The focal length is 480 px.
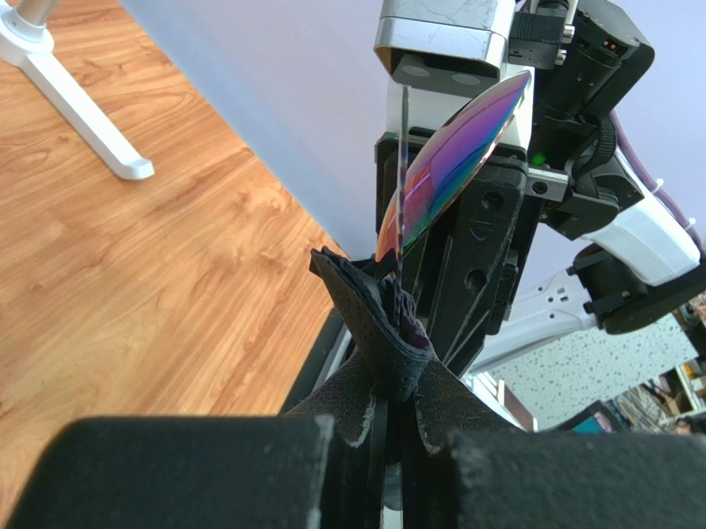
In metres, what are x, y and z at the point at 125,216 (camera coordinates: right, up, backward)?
(-0.245, 0.052, -0.542)

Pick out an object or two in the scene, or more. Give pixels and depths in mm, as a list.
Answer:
- napkin (376, 322): 94 mm
- rainbow utensil blade (454, 164): 107 mm

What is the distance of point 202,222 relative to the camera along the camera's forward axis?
2.045ft

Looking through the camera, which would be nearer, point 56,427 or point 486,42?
point 486,42

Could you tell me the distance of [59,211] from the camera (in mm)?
489

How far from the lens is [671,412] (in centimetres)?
384.3

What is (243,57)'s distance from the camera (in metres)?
0.742

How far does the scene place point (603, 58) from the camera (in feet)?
0.693

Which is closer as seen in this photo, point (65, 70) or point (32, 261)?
point (32, 261)

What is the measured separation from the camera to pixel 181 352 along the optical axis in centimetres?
50.9

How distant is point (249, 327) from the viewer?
59.3 centimetres

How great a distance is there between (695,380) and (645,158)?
176.41 inches

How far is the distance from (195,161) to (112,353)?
30.6 centimetres

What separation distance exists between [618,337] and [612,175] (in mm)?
2474

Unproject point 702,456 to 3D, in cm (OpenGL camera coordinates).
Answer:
(2.3, -1.3, -3.0)

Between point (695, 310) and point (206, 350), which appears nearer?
point (206, 350)

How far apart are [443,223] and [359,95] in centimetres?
59.8

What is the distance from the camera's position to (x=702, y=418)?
360.4 centimetres
